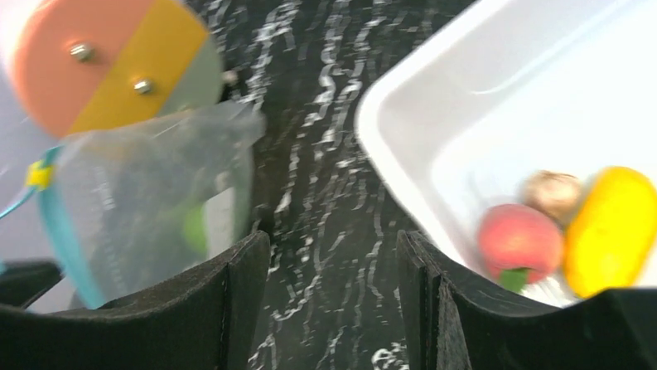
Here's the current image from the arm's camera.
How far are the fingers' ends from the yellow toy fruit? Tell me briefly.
The straight-line distance between the gripper tips and the yellow toy fruit is 258 millimetres.
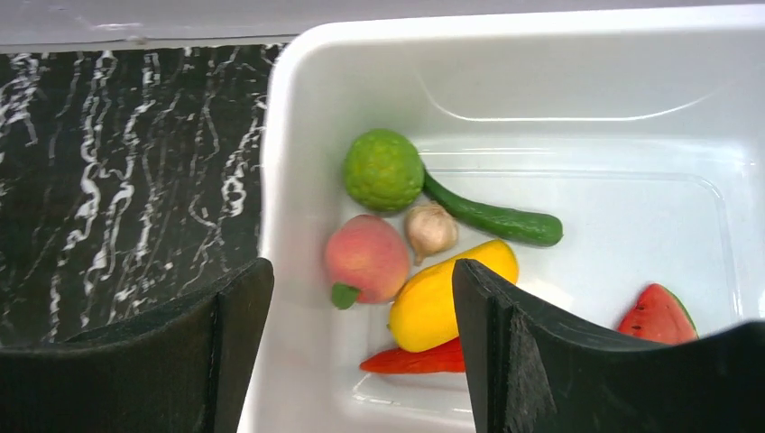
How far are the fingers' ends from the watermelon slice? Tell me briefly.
The straight-line distance between the gripper tips and the watermelon slice is 287 millimetres.
